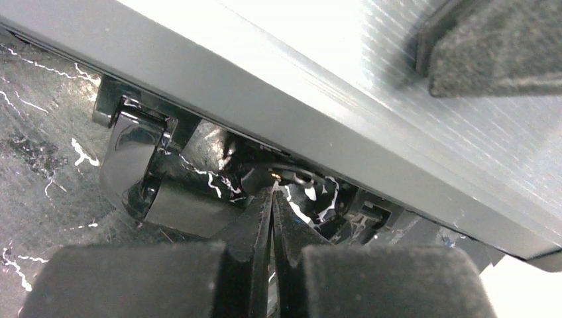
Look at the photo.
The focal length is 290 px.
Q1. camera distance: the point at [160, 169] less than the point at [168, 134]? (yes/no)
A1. No.

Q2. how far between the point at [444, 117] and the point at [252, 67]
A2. 5.9 cm.

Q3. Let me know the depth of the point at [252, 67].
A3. 6.1 cm.

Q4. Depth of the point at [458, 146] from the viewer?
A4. 8.9 cm.

